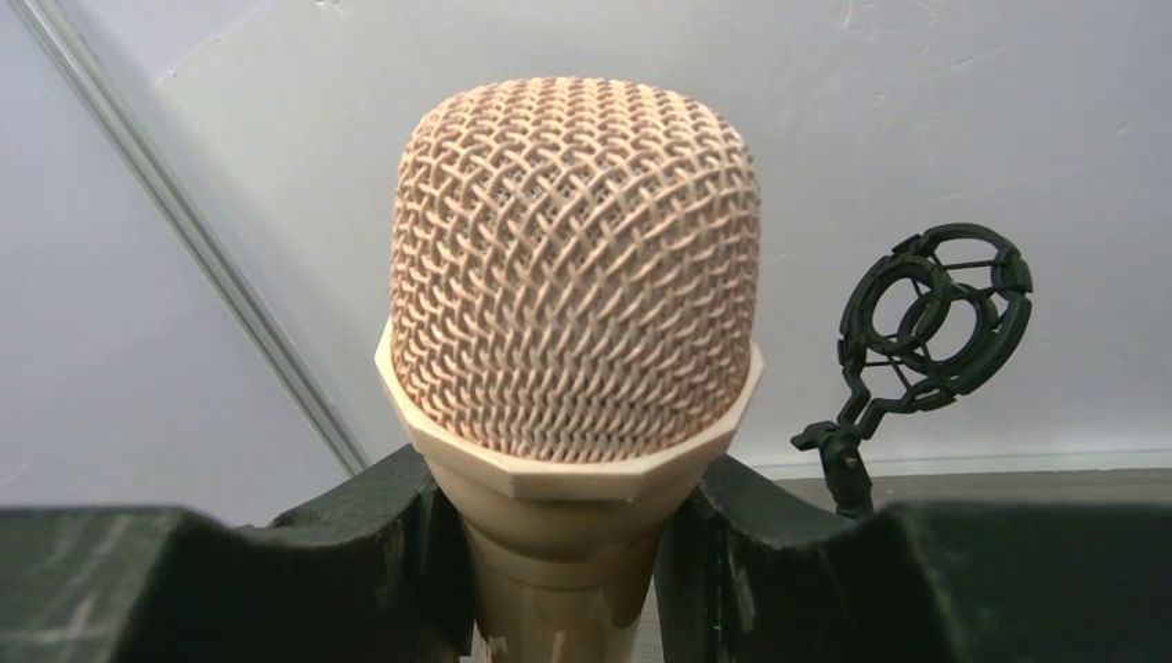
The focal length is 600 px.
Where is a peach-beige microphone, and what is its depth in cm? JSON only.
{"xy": [567, 358], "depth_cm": 6.8}
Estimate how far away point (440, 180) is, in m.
0.07
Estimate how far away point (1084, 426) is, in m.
0.48
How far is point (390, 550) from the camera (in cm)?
6.1
